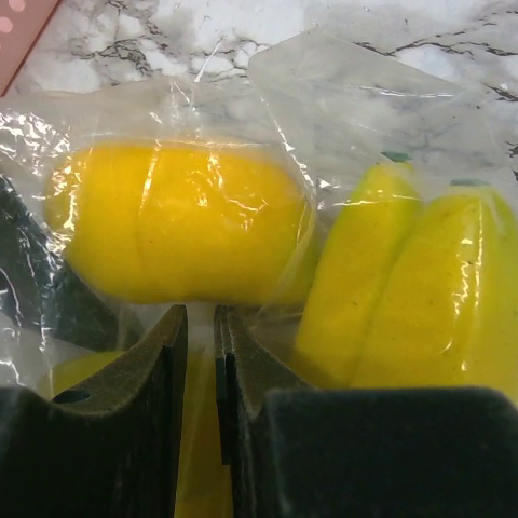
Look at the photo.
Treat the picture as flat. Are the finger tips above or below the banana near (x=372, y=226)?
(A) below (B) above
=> (A)
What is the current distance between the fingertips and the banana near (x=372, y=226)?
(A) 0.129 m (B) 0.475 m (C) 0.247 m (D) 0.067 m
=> (D)
